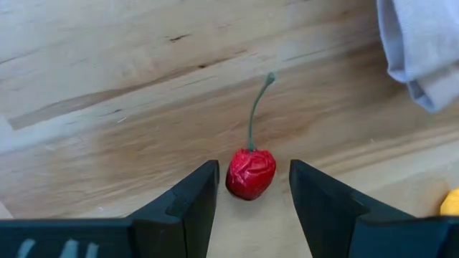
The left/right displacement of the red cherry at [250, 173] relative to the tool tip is 3 mm to the left.
